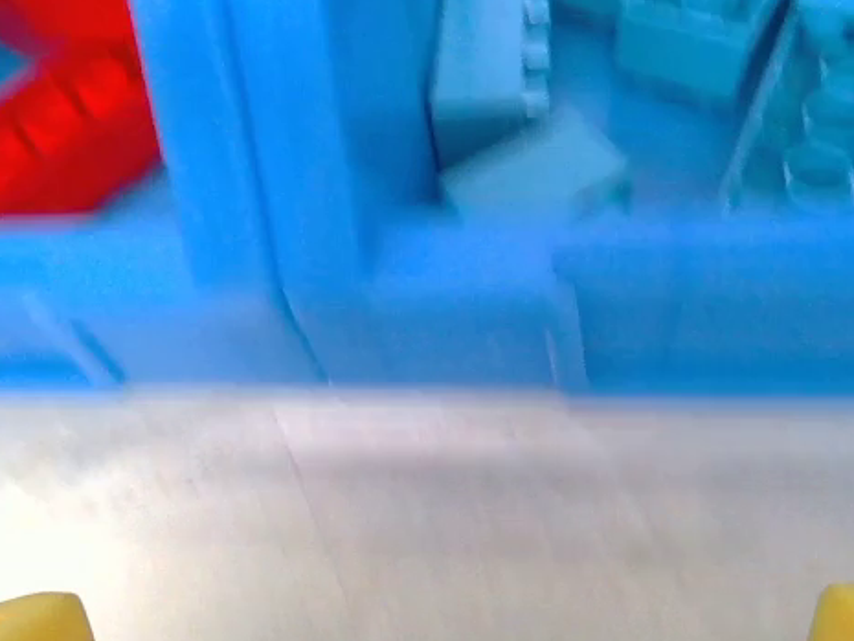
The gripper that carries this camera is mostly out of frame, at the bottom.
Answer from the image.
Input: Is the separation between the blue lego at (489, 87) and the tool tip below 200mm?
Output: yes
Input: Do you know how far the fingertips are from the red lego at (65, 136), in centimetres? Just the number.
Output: 14.5
